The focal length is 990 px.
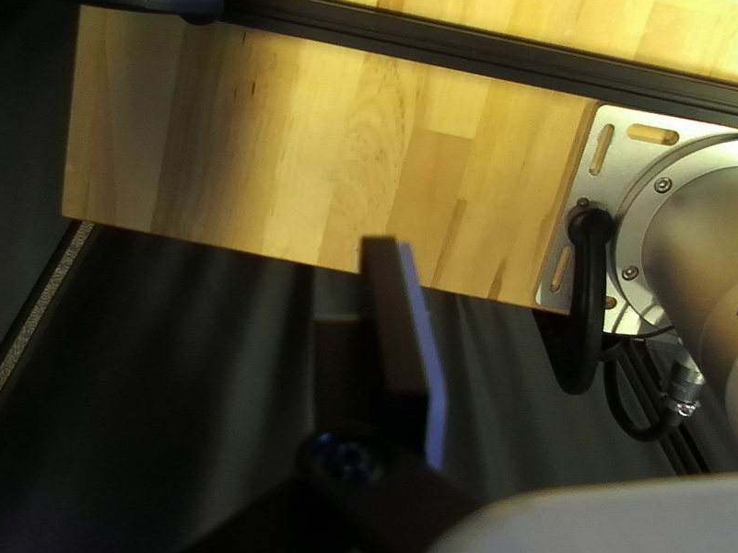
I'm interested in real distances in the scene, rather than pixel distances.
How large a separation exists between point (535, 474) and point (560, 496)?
2.562 ft

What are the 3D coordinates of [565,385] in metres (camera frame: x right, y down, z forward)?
(0.114, 0.065, 0.592)

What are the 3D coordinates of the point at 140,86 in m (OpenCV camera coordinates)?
(-0.126, -0.105, 0.533)

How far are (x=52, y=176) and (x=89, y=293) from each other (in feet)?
0.45

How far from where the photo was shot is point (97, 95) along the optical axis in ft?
1.75

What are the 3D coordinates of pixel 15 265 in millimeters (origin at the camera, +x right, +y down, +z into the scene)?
(-311, -10, 841)

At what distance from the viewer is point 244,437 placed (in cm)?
85.8

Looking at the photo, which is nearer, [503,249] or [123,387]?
[503,249]

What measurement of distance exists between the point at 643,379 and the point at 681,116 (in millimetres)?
163

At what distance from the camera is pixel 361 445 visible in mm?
105

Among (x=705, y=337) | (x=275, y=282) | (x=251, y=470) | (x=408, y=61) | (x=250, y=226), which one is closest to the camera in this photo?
(x=705, y=337)

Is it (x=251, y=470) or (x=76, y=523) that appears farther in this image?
(x=251, y=470)

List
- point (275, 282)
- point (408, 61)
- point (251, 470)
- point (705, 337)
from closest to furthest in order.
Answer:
point (705, 337)
point (408, 61)
point (251, 470)
point (275, 282)

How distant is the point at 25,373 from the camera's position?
0.87 meters

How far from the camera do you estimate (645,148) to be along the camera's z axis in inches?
21.83

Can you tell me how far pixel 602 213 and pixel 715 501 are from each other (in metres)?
0.50

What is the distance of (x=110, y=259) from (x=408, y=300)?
0.94m

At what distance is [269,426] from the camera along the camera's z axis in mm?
874

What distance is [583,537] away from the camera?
76mm

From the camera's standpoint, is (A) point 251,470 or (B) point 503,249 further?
(A) point 251,470

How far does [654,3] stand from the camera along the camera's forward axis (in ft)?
1.72

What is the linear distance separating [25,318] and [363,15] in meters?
0.53

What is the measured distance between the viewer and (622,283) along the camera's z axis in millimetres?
582
